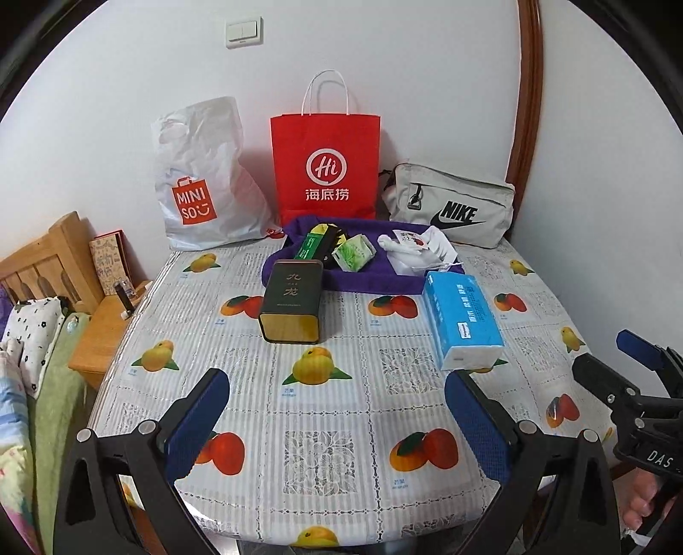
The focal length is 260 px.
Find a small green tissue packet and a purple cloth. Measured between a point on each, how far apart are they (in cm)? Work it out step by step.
Small green tissue packet: pixel (354, 254), depth ≈ 47.2 cm
Purple cloth: pixel (367, 284), depth ≈ 44.2 cm
Difference in the image plane ≈ 5.9 cm
Depth difference = 47.2 - 44.2 = 3.0 cm
Straight-line distance = √(difference in the image plane² + depth difference²) = √(5.9² + 3.0²) = 6.6 cm
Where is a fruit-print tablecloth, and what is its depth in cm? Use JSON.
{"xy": [256, 354], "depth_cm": 35.3}
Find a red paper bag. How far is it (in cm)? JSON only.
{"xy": [327, 167], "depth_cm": 51.2}
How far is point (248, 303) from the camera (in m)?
0.43
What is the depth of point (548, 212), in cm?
56.6
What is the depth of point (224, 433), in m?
0.26
